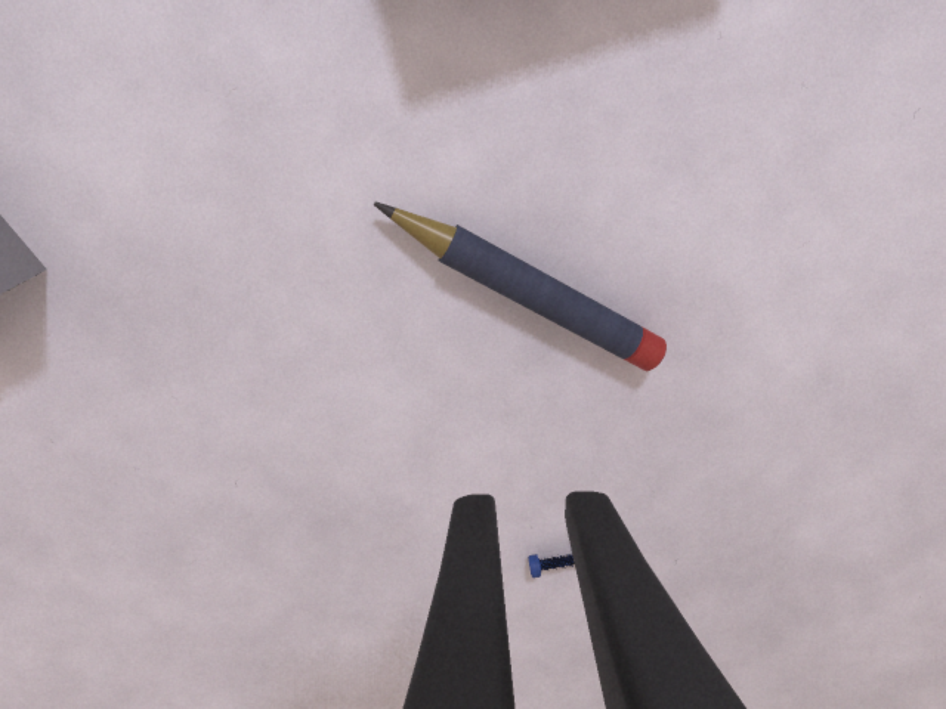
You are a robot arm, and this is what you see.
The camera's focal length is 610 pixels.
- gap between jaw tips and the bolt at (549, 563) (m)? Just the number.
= 0.172
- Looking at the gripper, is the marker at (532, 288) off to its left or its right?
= right
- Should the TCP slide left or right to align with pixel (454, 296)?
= left
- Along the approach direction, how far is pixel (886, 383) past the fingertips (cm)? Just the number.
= 12.1
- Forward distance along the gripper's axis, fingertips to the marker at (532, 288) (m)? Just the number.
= 0.107
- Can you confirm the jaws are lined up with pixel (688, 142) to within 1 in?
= no
